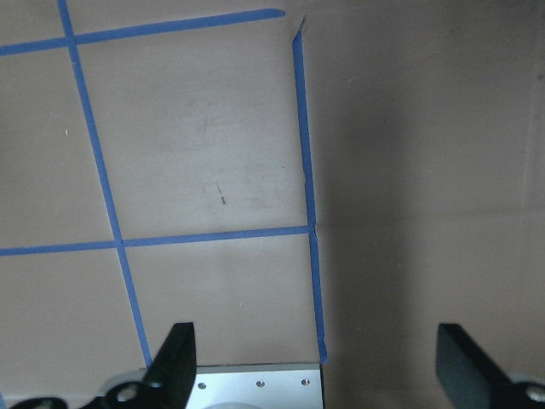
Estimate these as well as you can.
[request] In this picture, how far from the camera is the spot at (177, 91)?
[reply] About 42.4 centimeters
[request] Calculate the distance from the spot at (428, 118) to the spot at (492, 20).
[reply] About 10.9 centimeters
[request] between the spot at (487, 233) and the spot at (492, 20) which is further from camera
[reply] The spot at (487, 233)
